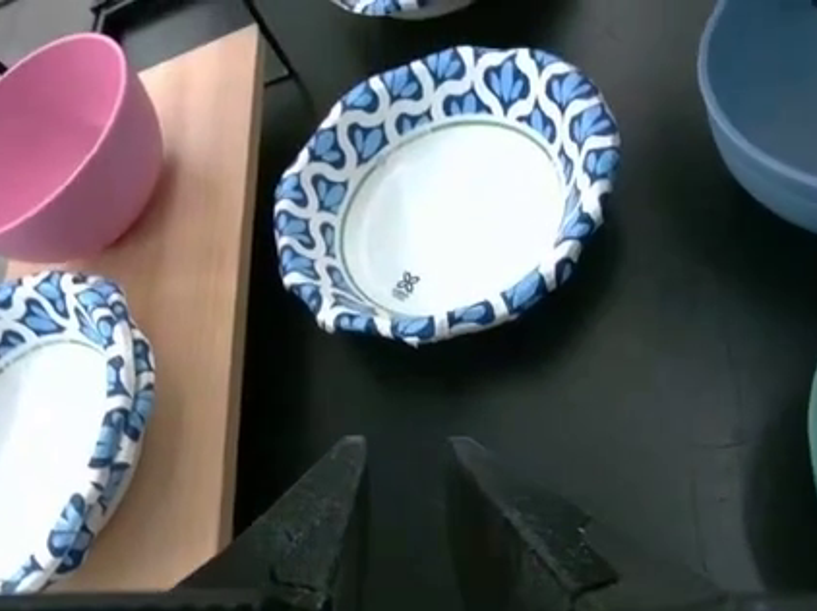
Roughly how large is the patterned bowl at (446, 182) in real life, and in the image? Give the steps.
Physical size ≈ 17.7 cm
Edge pixels: (277, 251), (619, 137)
Apparent size = √((619 - 277)² + (251 - 137)²) = 360 px
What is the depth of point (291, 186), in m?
0.362
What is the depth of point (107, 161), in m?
0.333
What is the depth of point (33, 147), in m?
0.418
